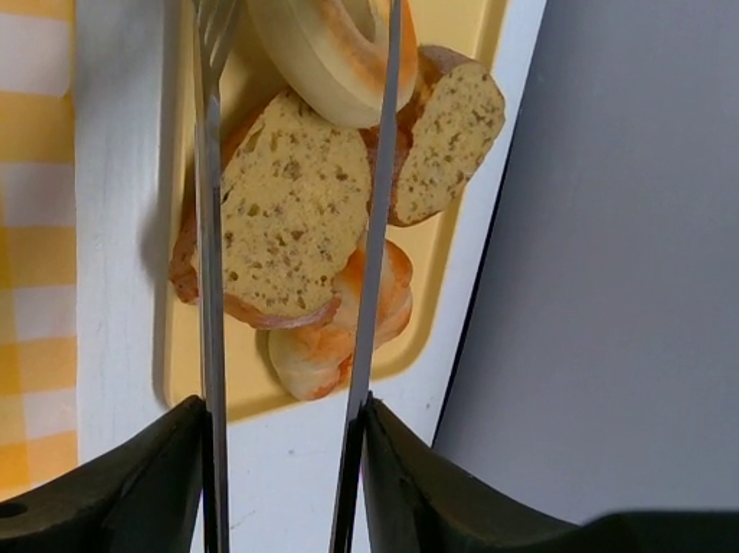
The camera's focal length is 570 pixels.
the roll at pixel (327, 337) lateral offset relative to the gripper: Right 2 cm
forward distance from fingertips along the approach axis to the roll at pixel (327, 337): 12 cm
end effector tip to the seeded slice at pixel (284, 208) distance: 14 cm
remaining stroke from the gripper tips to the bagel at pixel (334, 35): 15 cm
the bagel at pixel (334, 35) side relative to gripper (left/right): Right
